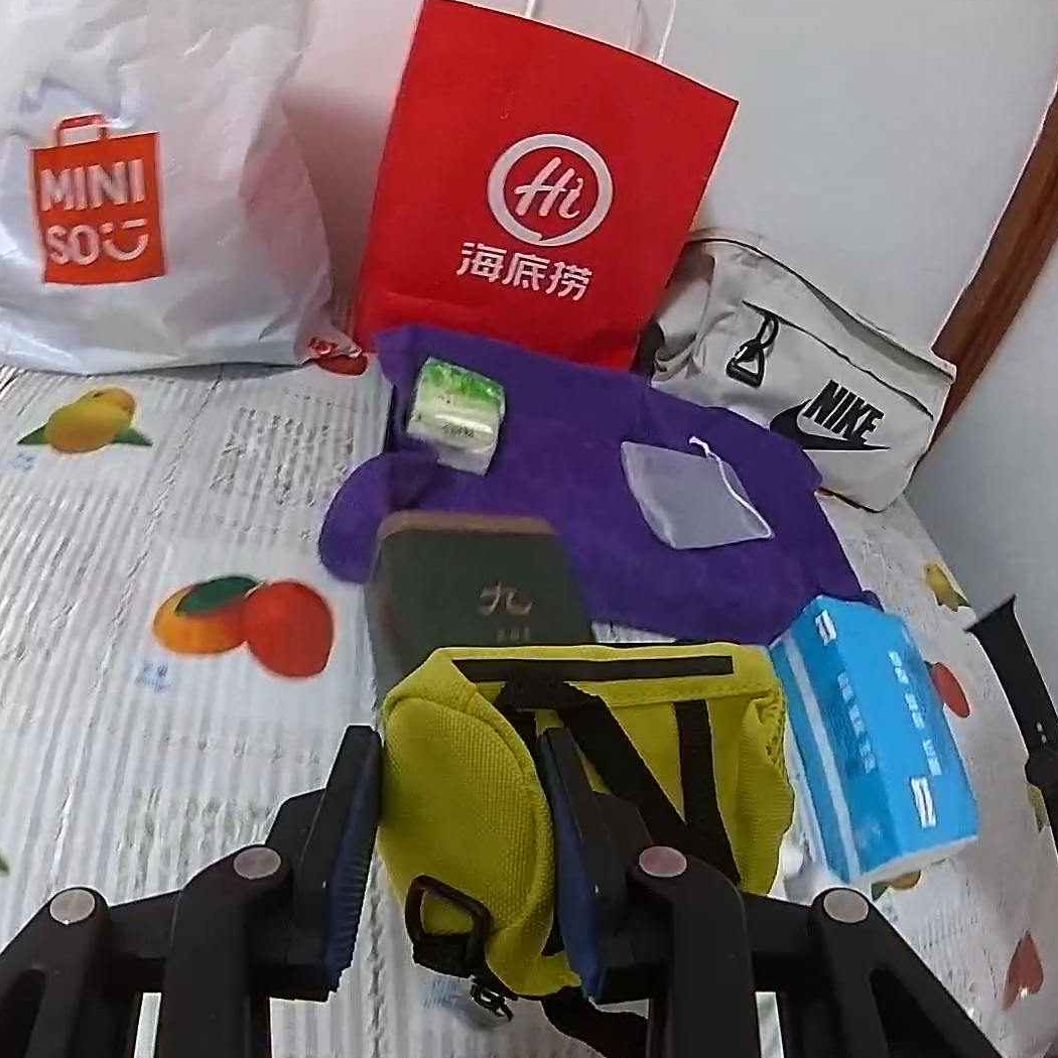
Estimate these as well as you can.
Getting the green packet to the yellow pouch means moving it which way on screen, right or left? right
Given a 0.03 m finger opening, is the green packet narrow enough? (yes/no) No.
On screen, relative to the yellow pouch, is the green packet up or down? up
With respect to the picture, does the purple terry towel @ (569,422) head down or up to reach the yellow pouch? down
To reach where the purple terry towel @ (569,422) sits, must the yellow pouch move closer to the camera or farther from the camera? farther
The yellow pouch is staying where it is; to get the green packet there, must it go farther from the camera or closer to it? closer
